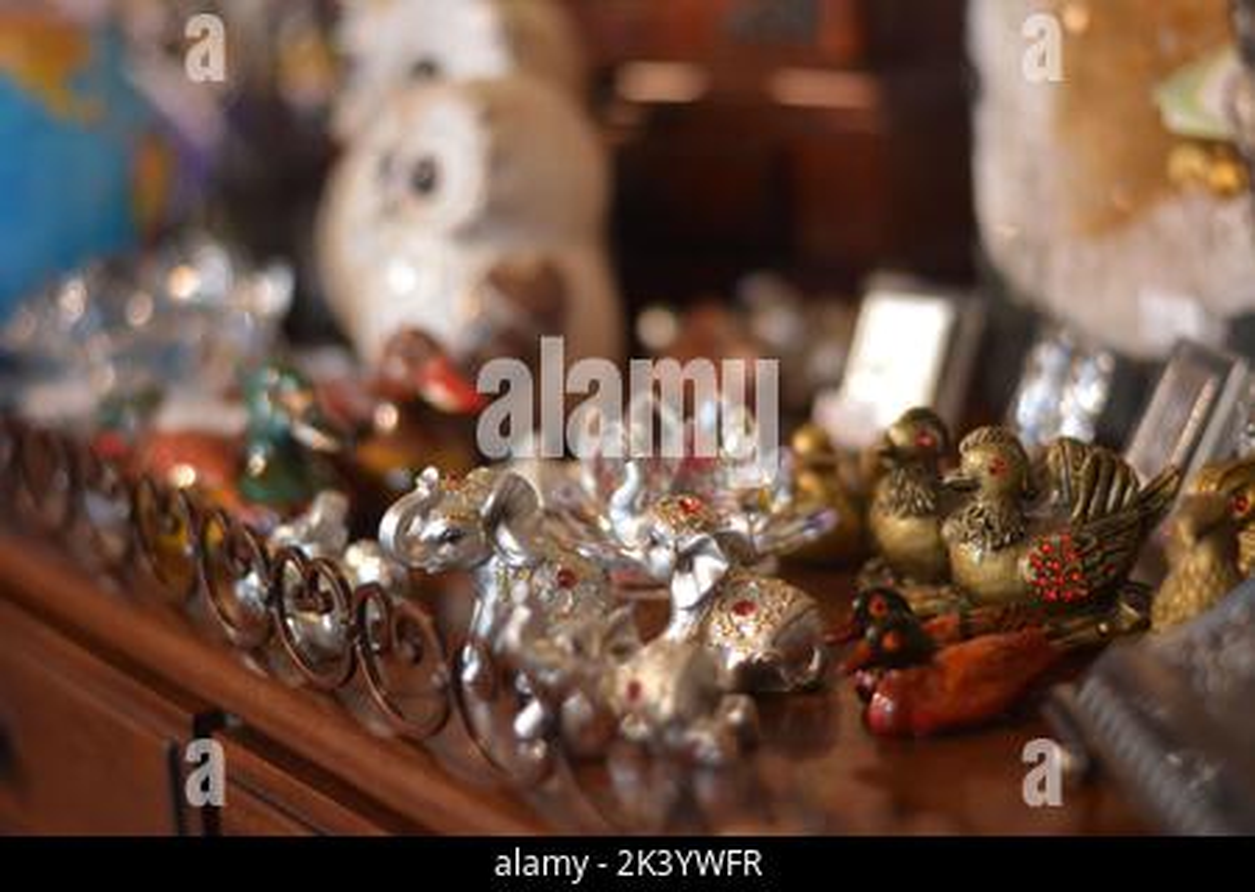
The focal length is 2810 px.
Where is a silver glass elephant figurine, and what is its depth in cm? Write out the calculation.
Location: (495, 550)
Edges: (405, 497), (603, 614)
Size in the image = sqrt((603 - 405)^2 + (614 - 497)^2) = 230 px
True size ≈ 5.4 cm
Distance from the camera = focal length * true size / size in the image = 2810 * 5.4 / 230 = 66.0 cm
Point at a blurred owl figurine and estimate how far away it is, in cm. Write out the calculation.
Location: (472, 224)
Edges: (324, 202), (603, 243)
Size in the image = sqrt((603 - 324)^2 + (243 - 202)^2) = 282 px
True size ≈ 9.3 cm
Distance from the camera = focal length * true size / size in the image = 2810 * 9.3 / 282 = 92.7 cm
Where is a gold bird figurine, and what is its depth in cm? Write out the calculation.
Location: (1052, 542)
Edges: (946, 525), (1153, 528)
Size in the image = sqrt((1153 - 946)^2 + (528 - 525)^2) = 207 px
True size ≈ 4.9 cm
Distance from the camera = focal length * true size / size in the image = 2810 * 4.9 / 207 = 66.5 cm
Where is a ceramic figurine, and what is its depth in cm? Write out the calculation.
Location: (963, 662)
Edges: (857, 684), (1144, 625)
Size in the image = sqrt((1144 - 857)^2 + (684 - 625)^2) = 293 px
True size ≈ 6.7 cm
Distance from the camera = focal length * true size / size in the image = 2810 * 6.7 / 293 = 64.3 cm
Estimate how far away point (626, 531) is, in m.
0.698
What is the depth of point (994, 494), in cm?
66.2
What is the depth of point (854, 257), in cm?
97.5
